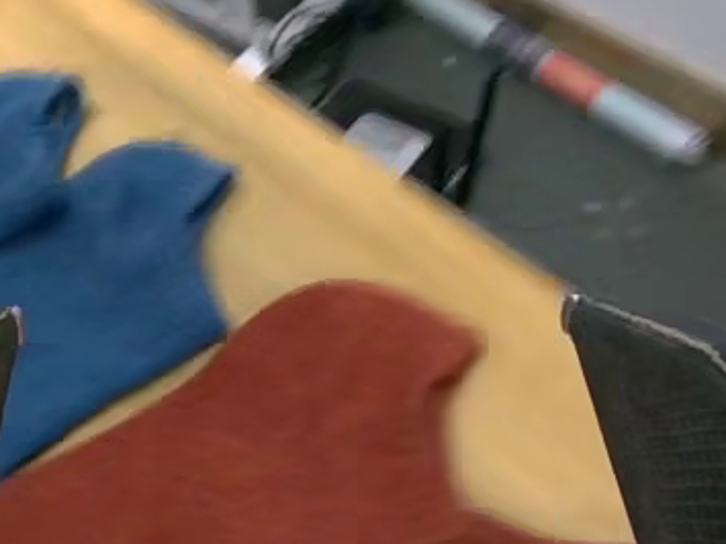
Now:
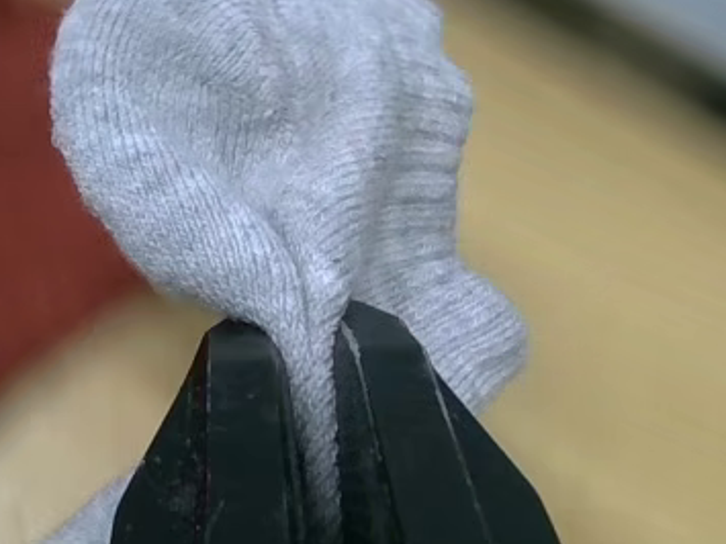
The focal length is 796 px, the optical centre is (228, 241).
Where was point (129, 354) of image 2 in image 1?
out of view
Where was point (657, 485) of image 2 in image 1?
out of view
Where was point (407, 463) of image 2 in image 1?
on the gripper
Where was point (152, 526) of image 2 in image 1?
on the gripper
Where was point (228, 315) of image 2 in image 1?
on the gripper
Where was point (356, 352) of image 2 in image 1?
on the gripper
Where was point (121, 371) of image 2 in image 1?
out of view
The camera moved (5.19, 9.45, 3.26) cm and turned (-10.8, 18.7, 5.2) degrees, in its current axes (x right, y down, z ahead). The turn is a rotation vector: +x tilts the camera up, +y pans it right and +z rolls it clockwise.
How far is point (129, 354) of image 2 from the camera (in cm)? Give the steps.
Same point in image 1: out of view, so can't triangulate
Depth ~ 17.0 cm
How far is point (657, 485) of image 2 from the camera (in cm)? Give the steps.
Same point in image 1: out of view, so can't triangulate
Depth ~ 16.9 cm
